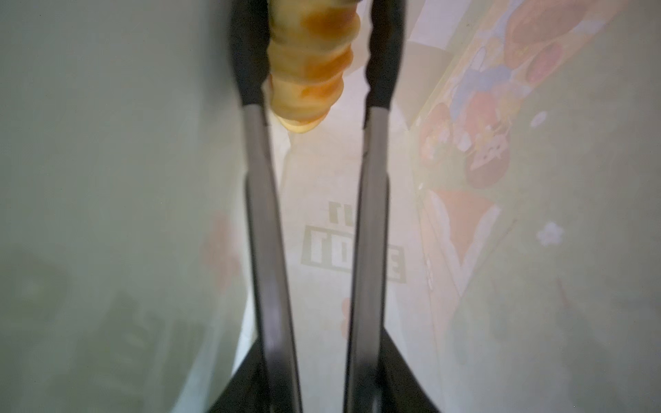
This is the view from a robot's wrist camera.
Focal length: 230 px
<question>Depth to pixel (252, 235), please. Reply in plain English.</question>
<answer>The depth is 7.0cm.</answer>
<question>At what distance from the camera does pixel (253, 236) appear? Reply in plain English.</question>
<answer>Depth: 7.0cm.</answer>
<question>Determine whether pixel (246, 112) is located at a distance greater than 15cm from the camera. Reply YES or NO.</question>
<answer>NO</answer>
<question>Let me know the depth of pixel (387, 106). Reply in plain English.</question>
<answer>It's roughly 8.1cm from the lens.</answer>
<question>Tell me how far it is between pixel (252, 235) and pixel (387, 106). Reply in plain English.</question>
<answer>My estimate is 6.1cm.</answer>
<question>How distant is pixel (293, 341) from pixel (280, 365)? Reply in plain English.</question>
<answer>Roughly 0.6cm in a straight line.</answer>
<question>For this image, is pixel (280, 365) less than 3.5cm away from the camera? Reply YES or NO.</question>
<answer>NO</answer>
